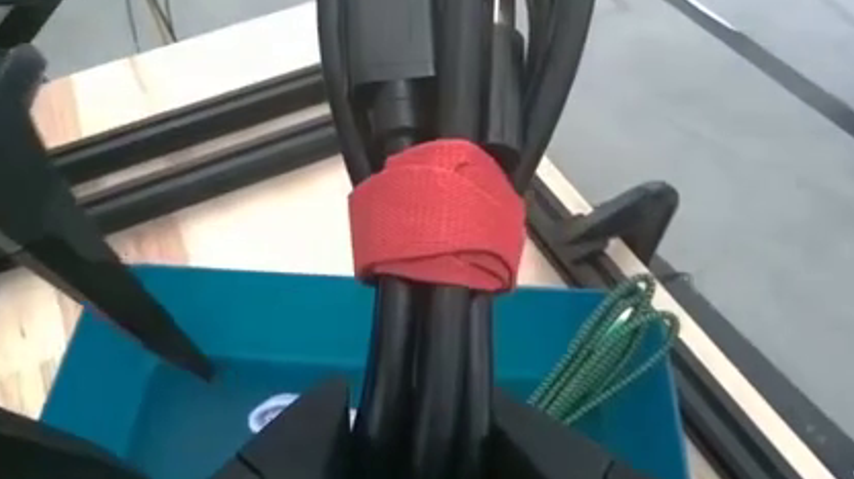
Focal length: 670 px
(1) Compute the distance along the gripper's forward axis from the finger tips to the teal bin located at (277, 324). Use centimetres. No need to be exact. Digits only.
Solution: 21
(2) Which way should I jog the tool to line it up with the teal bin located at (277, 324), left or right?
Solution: left
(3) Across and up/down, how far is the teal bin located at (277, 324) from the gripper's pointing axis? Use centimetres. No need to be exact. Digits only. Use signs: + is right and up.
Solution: (-4, -8)
